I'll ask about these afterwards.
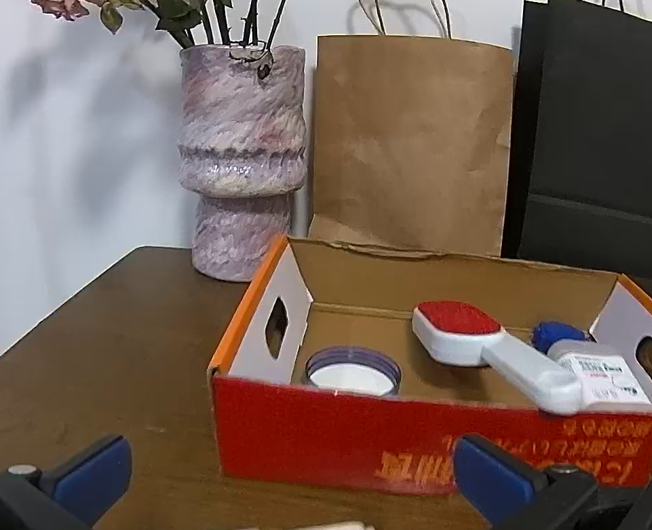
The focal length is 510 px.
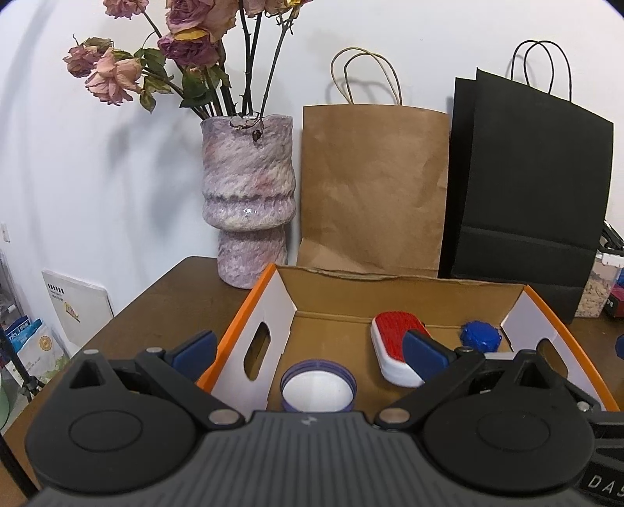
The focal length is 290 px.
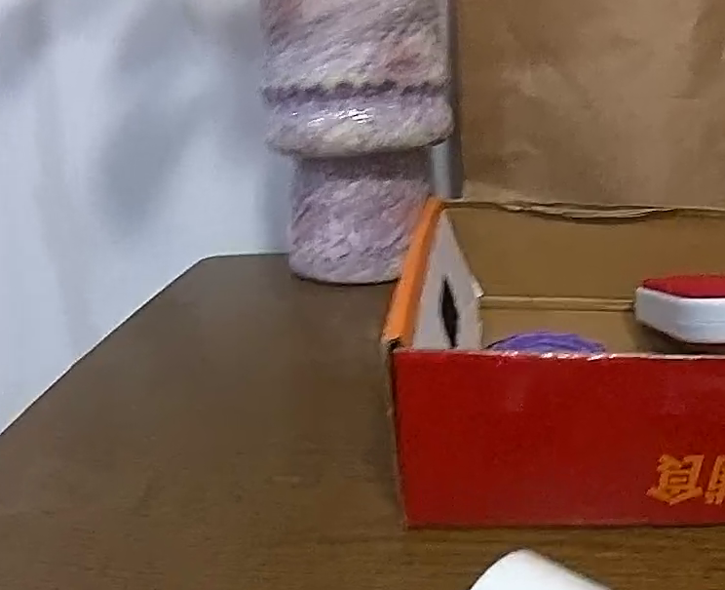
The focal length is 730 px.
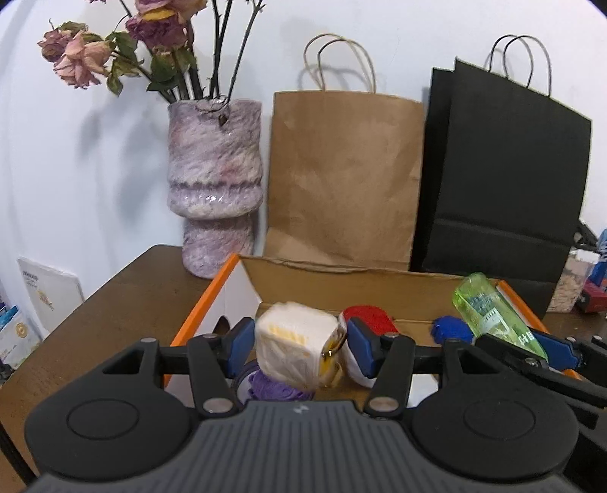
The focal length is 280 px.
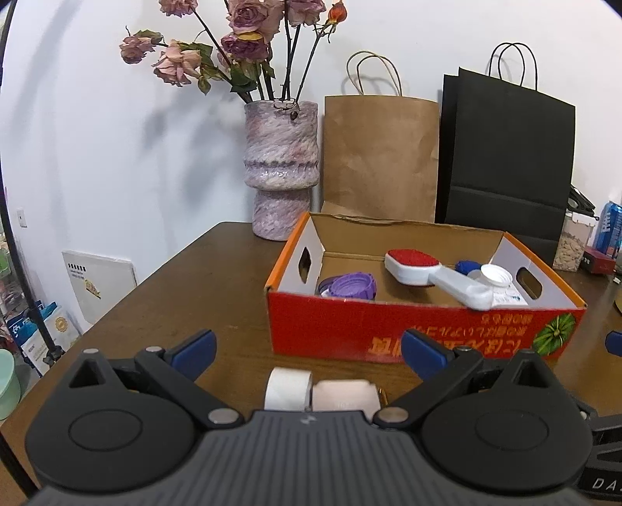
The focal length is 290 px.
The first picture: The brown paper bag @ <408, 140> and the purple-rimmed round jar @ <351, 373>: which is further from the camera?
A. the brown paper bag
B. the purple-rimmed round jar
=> A.
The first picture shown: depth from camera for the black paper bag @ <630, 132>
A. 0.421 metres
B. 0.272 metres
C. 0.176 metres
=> A.
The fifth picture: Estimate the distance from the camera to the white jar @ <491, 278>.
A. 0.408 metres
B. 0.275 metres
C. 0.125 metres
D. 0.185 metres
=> B.
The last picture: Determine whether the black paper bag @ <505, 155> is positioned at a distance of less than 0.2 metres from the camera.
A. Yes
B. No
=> B.
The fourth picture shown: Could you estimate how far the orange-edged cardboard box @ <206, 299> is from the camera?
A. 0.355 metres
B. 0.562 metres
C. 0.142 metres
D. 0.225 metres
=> D.
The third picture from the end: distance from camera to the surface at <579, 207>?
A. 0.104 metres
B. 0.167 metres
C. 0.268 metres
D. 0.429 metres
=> D.
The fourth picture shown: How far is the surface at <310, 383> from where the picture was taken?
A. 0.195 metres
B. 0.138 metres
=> B.
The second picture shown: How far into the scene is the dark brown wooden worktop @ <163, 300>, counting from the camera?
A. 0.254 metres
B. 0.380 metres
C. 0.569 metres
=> B.
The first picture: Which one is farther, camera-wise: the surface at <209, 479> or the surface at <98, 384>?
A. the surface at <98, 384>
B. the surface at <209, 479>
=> A.
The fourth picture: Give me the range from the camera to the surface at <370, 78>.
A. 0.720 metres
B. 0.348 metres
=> B.
